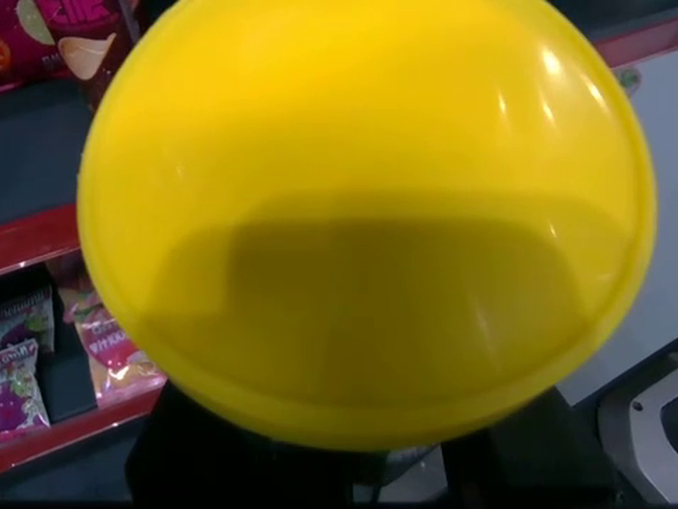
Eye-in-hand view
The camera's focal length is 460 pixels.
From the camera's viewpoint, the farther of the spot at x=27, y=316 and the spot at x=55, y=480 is the spot at x=55, y=480.
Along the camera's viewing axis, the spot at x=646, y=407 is 0.38m out.
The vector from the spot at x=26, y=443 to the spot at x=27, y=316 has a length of 0.21m.
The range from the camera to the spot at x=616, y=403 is 0.38m.
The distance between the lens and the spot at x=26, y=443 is 0.63m.
